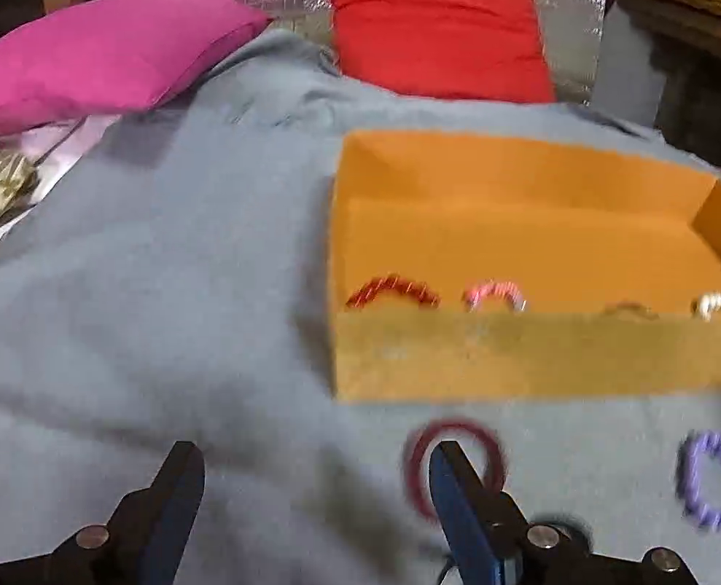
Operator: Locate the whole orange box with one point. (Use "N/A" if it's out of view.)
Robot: (568, 344)
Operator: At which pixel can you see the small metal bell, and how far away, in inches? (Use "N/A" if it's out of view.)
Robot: N/A
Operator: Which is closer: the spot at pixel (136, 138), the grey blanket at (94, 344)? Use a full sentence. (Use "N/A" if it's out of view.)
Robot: Of the two, the spot at pixel (136, 138) and the grey blanket at (94, 344), the one nearest the camera is the grey blanket at (94, 344).
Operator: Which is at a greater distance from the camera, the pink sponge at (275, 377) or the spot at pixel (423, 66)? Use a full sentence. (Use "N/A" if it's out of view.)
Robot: N/A
